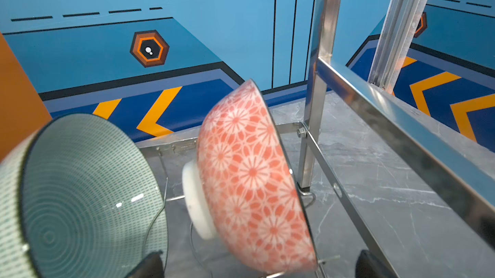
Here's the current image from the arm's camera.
The lateral offset of the reddish flower-patterned bowl near (244, 204) from the gripper fingertips is 8 millimeters to the left.
The gripper's remaining advance to be level with the reddish flower-patterned bowl near (244, 204) is 16 millimeters.
The axial distance from the jaws to the white lattice-patterned bowl near (73, 201) is 53 millimeters.
Measured against the claw, the white lattice-patterned bowl near (73, 201) lies left.
To point right at the reddish flower-patterned bowl near (244, 204), the image-frame shift for the gripper is up.
